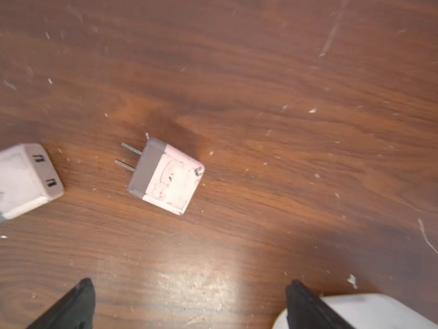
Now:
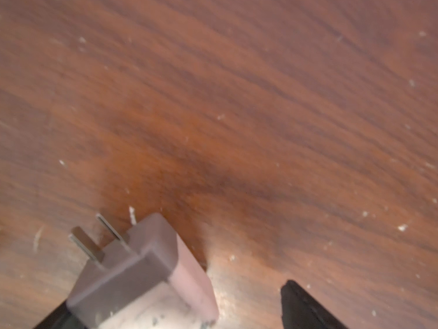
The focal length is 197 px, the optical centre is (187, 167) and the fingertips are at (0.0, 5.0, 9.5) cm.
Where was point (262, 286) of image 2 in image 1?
[235, 168]
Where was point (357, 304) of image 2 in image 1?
[303, 170]
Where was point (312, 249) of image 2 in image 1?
[259, 137]
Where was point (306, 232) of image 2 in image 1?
[252, 126]
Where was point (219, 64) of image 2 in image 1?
[175, 43]
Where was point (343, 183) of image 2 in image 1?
[264, 90]
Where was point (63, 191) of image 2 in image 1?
[109, 131]
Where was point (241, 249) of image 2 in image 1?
[215, 146]
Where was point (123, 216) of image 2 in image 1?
[143, 139]
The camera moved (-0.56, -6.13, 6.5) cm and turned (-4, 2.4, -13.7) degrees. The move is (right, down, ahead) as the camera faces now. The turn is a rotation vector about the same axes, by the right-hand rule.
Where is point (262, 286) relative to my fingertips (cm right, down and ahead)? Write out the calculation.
Match in image 1: (235, 168)
Lens distortion: small
Corrected for the turn = (235, 168) rotated by (4, -2.4, 13.7) degrees = (226, 165)
Parallax in y = 165 - 286 = -121 px
Pixels from centre = 165 - 167 = -2 px
Depth = (focal length * move down - pixels from centre * move ahead) / parallax = (197 * (-6.13) - (-2) * 6.5) / (-121) = (-1207.61 - (-13)) / (-121) = -1194.61 / (-121) = 9.9 cm
Right of the camera ~ 3.8 cm
Down from the camera ~ 5.6 cm
From the fingertips = (right, down, depth) - fingertips = (3.8, 5.6, 9.9) - (0.0, 5.0, 9.5) = (3.8, 0.6, 0.4) cm
Between the fingers? maybe
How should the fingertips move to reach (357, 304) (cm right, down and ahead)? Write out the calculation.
Match in image 1: (303, 170)
Lens distortion: small
Corrected for the turn = (303, 170) rotated by (4, -2.4, 13.7) degrees = (290, 182)
Parallax in y = 182 - 304 = -122 px
Pixels from centre = 182 - 167 = 15 px
Depth = (focal length * move down - pixels from centre * move ahead) / parallax = (197 * (-6.13) - 15 * 6.5) / (-122) = (-1207.61 - 97.5) / (-122) = -1305.11 / (-122) = 10.7 cm
Right of the camera ~ 9.3 cm
Down from the camera ~ 7.0 cm
From the fingertips = (right, down, depth) - fingertips = (9.3, 7.0, 10.7) - (0.0, 5.0, 9.5) = (9.3, 2.0, 1.2) cm
Between the fingers? no
